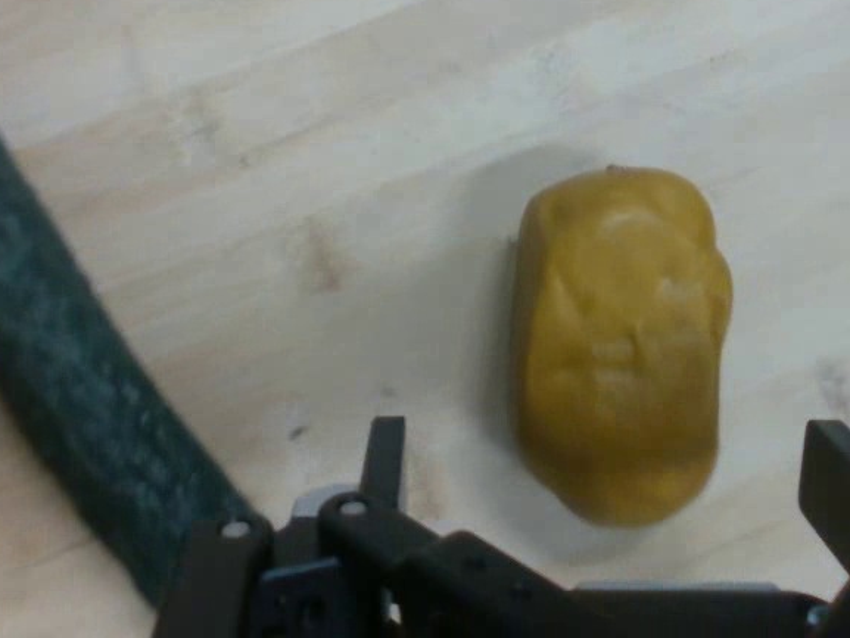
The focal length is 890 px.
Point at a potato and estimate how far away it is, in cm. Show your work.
Position in the image: (620, 341)
Edge pixels: (608, 525), (632, 168)
Size in the image = sqrt((632 - 608)^2 + (525 - 168)^2) = 358 px
True size: about 9.3 cm
Distance from the camera = focal length * true size / size in the image = 890 * 9.3 / 358 = 23.1 cm
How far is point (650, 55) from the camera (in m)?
0.28
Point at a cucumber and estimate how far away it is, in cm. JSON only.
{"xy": [83, 404], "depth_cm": 22.7}
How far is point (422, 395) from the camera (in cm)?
26.0
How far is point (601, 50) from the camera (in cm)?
27.4
